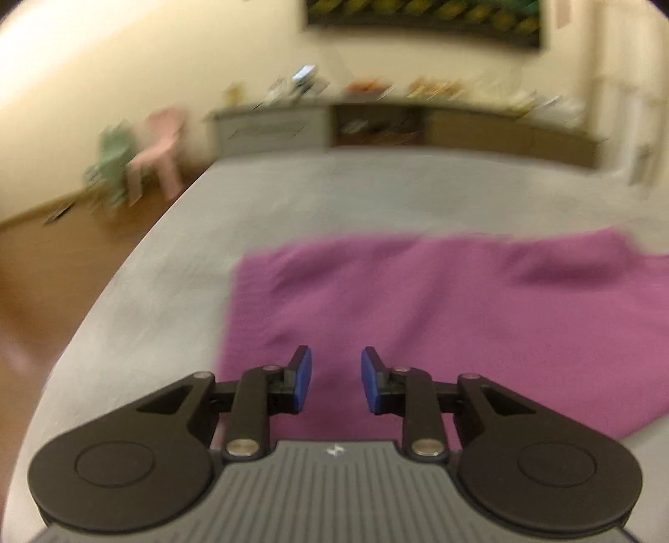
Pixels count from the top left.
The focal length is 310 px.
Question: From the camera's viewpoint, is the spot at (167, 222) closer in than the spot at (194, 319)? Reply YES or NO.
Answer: NO.

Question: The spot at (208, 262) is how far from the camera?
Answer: Depth: 0.29 m.

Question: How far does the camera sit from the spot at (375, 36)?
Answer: Roughly 1.30 m from the viewpoint.

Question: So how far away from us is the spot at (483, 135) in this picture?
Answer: The spot at (483, 135) sits about 1.33 m away.

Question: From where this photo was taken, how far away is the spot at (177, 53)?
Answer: 1.31 m, roughly.

